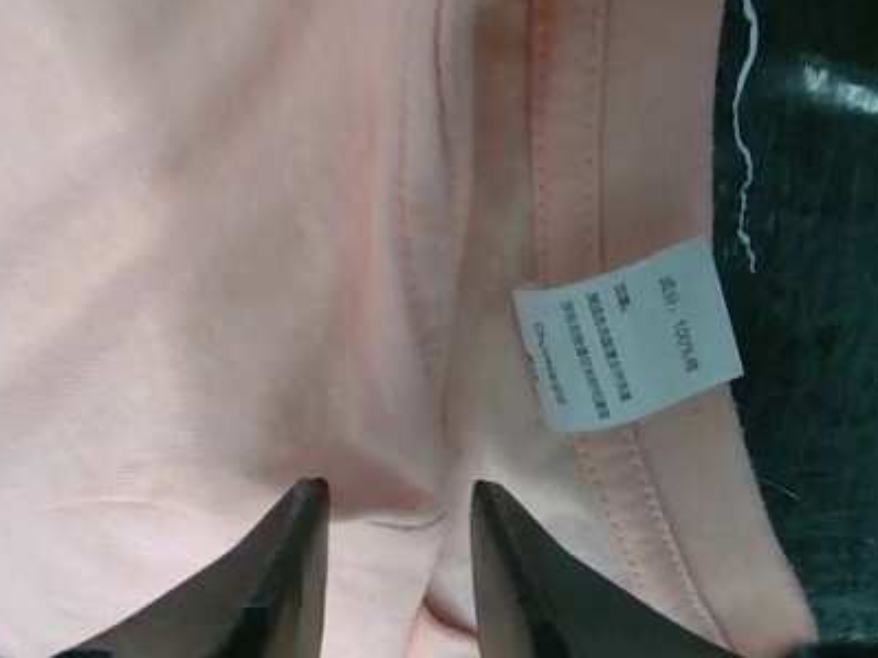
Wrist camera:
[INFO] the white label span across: 3 centimetres
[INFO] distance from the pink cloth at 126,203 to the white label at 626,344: 8 centimetres
